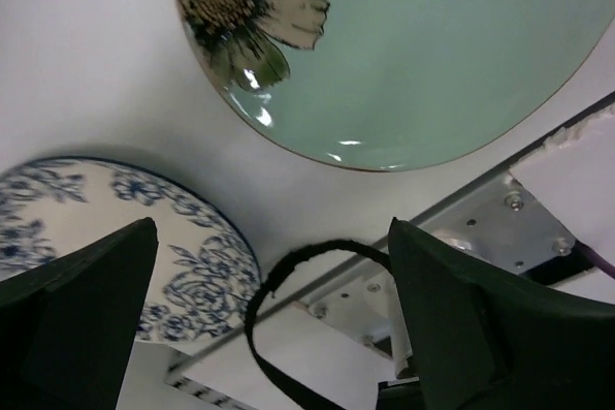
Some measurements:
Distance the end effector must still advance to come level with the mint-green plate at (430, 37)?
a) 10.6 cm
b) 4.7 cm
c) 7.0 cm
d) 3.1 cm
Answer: a)
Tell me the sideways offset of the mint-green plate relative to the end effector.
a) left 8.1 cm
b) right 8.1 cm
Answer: b)
